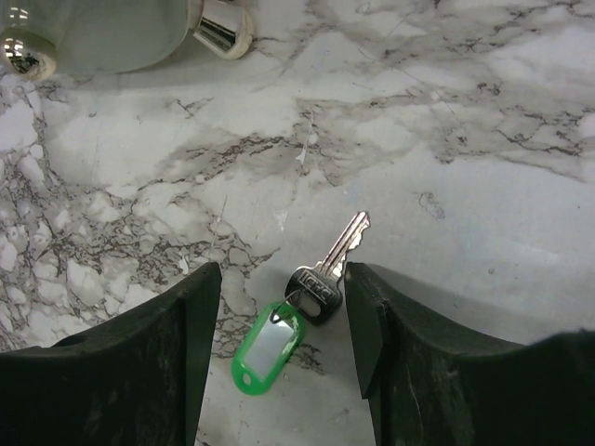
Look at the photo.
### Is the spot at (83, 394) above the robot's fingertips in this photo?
no

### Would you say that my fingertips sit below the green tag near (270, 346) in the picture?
no

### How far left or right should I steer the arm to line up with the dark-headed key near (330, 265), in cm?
right by 2.0 cm

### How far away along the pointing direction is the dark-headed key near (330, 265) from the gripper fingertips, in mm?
6 mm

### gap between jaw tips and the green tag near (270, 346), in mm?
41 mm

